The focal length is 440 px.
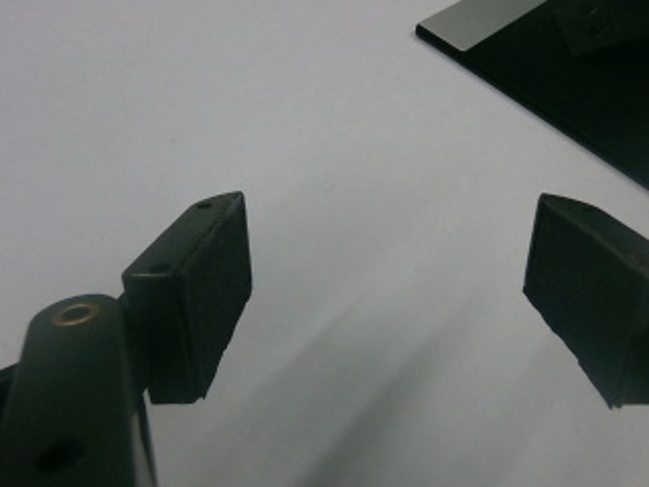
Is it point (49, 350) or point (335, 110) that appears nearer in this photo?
point (49, 350)

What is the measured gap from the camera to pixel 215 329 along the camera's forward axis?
0.09 m

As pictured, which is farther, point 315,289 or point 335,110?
point 335,110

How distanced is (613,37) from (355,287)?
0.19 metres

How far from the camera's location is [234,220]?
0.321 ft

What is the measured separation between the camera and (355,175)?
170mm

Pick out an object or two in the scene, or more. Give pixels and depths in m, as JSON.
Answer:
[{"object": "plate", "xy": [631, 100], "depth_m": 0.198}]

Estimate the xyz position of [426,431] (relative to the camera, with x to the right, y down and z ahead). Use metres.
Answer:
(0.028, 0.052, 0.119)

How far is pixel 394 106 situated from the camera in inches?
7.57

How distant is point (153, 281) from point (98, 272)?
0.268 feet

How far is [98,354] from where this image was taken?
0.07 meters

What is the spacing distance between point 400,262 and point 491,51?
0.13 metres

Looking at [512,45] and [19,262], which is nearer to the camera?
[19,262]

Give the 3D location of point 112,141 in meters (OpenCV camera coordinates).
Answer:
(-0.081, -0.039, 0.175)

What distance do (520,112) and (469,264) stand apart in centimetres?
9.0

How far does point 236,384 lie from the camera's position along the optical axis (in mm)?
125

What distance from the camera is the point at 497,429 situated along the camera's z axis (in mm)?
119

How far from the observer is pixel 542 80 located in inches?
7.98
